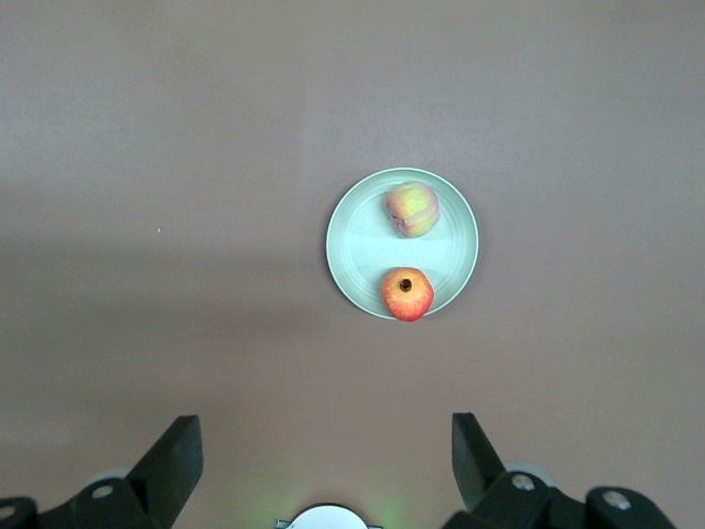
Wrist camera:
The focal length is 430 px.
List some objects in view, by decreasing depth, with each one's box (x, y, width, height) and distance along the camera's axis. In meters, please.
- turquoise plate: [326, 168, 152, 151], 0.646 m
- green and pink apple: [380, 267, 54, 55], 0.592 m
- green and pink apple: [384, 181, 57, 57], 0.575 m

